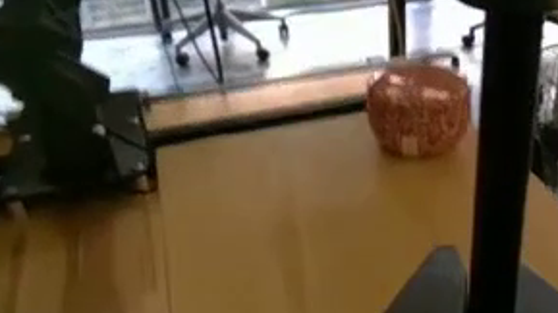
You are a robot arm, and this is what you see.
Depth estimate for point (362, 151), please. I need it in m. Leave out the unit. 0.372
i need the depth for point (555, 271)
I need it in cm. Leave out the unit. 25.9
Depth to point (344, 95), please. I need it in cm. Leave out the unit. 76.2
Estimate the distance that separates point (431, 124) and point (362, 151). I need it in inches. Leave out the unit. 1.9
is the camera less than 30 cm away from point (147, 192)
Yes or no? no
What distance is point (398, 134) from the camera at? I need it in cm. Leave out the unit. 35.1
